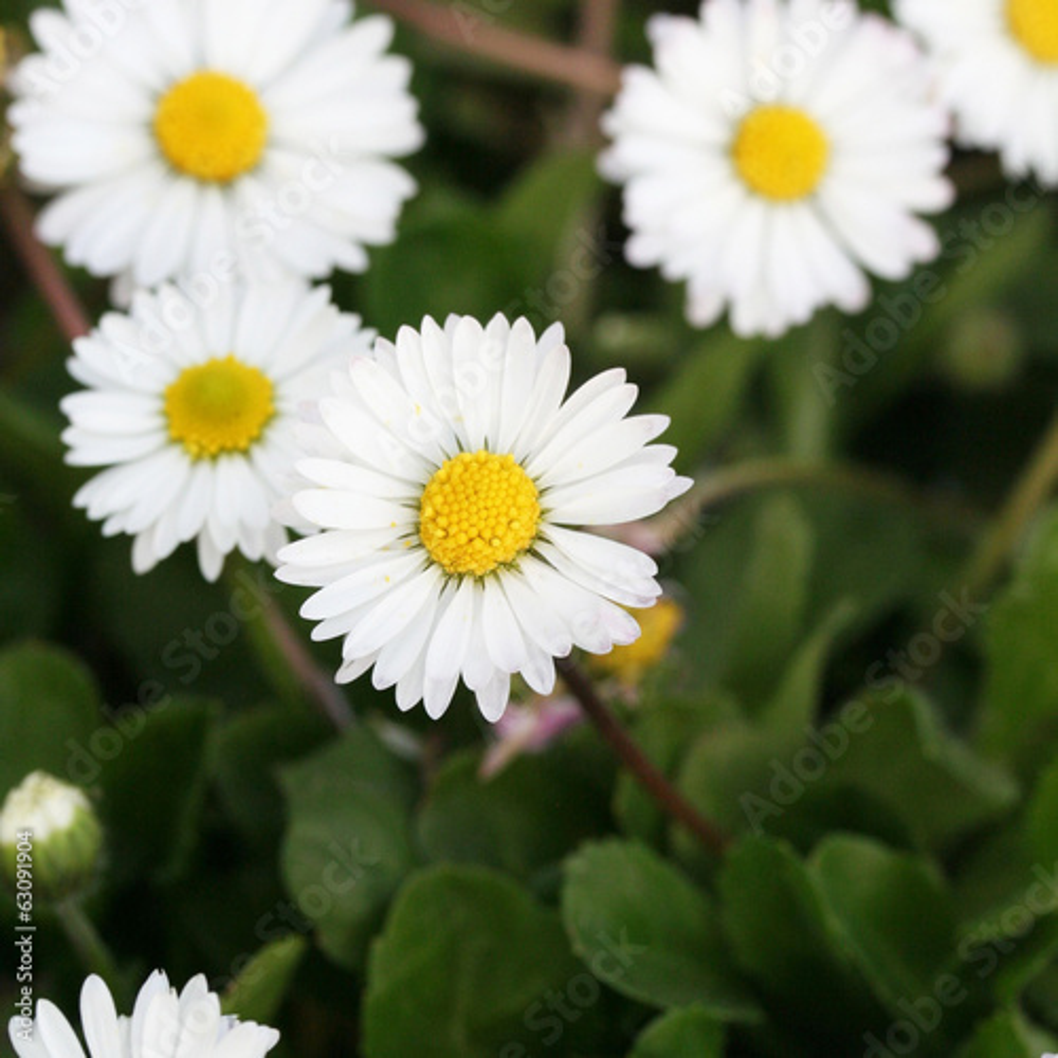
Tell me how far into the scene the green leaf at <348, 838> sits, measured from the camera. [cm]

15.4 centimeters

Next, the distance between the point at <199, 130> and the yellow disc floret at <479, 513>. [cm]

4.6 centimeters

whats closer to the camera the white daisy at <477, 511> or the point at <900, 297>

the white daisy at <477, 511>

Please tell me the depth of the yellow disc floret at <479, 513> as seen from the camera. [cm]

12.7 centimeters

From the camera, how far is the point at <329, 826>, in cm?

15.3 centimeters

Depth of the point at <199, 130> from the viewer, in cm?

15.8 centimeters

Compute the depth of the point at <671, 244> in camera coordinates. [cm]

16.5 centimeters

